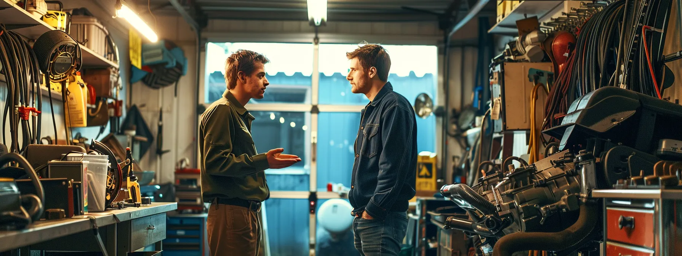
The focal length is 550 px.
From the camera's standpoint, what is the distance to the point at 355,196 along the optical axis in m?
2.69

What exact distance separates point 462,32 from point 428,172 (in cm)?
179

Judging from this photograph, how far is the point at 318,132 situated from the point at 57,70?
11.8 ft

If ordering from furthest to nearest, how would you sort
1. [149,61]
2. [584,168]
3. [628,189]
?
[149,61] > [584,168] > [628,189]

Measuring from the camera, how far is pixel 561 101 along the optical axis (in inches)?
131

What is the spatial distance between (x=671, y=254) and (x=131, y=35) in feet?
18.8

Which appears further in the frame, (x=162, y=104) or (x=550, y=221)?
(x=162, y=104)

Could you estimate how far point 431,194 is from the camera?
6.04 m

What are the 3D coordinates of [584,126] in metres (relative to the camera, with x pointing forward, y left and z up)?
(2.05, -0.90, 0.01)

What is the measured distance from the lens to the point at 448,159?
664 cm

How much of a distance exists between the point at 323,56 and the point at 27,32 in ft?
12.0

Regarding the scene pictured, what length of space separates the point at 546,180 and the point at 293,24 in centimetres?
491

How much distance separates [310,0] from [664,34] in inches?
129

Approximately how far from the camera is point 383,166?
2.56 m

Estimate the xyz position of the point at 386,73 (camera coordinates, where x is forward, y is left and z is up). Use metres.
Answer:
(2.87, -0.24, 0.28)

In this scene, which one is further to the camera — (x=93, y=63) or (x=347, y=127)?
(x=347, y=127)

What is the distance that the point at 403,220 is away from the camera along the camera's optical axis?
2.63 metres

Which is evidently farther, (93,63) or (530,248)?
(93,63)

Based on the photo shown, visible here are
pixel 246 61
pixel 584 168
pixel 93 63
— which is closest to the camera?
pixel 584 168

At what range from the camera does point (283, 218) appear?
6.63m

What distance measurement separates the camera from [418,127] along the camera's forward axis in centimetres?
680

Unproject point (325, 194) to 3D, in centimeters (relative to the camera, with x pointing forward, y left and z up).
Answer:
(659, 18, -79)

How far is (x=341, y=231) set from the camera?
20.9 ft
